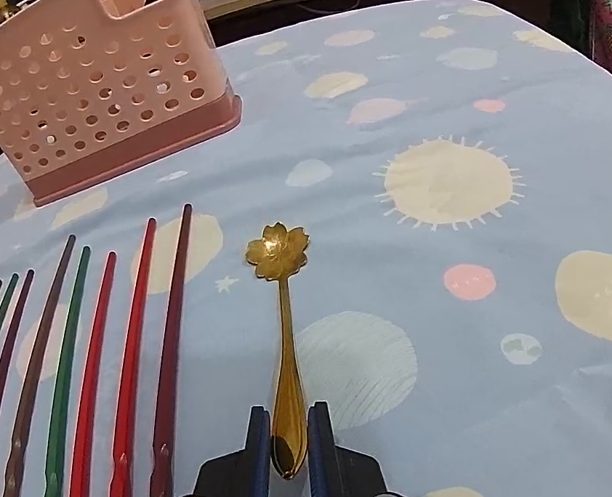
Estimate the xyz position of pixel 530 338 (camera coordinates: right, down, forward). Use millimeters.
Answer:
(77, 29, 138)

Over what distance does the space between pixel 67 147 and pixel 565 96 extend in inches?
13.55

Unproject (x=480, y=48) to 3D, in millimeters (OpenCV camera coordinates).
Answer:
(139, -164, 319)

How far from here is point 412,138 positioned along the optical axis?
9.42 inches

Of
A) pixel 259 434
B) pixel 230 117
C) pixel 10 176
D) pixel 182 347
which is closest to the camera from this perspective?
pixel 259 434

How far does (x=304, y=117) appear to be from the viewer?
0.949ft

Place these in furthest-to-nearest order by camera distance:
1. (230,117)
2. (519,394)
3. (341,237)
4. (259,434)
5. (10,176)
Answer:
(10,176), (230,117), (341,237), (519,394), (259,434)

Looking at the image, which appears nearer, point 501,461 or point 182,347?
point 501,461

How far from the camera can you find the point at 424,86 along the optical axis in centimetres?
28.2

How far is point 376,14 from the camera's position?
0.449 m

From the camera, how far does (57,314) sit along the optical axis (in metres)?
0.214

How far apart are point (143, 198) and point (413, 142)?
166 mm

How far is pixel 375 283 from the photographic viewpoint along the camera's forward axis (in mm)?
174

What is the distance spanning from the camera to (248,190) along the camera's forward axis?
24.3 centimetres

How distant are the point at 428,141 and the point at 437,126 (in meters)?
0.017

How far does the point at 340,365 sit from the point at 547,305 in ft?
0.258

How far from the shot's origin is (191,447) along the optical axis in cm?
14.2

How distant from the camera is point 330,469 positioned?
0.086m

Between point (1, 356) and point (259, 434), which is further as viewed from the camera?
point (1, 356)

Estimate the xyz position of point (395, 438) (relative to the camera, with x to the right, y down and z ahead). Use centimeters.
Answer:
(2.8, 5.7, 12.7)

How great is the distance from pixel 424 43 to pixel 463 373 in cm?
30.8

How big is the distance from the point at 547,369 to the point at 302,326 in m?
0.090

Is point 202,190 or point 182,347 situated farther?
point 202,190
